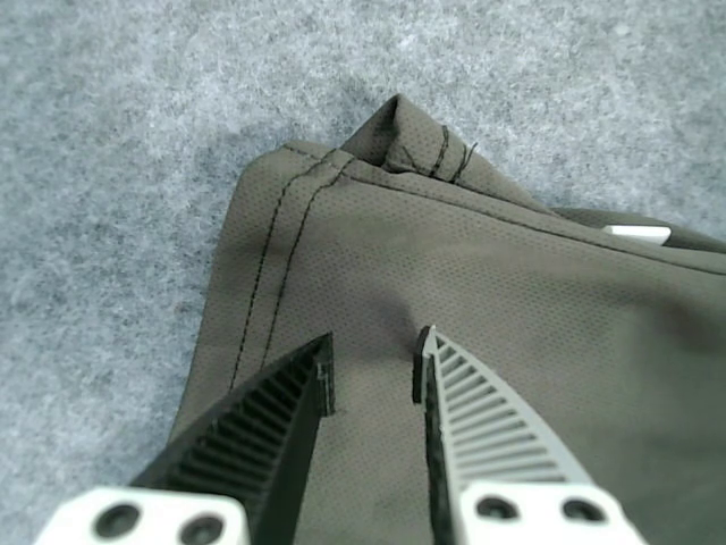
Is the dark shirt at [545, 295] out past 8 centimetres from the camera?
yes

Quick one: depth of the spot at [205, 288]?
The range from the camera to the spot at [205, 288] is 13.8 centimetres.

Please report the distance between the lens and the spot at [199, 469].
The estimated depth of the spot at [199, 469] from the camera is 8.3 centimetres.

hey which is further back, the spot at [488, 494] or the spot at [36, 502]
Comparing how far the spot at [488, 494] and the spot at [36, 502] are from the camera, the farther is the spot at [36, 502].

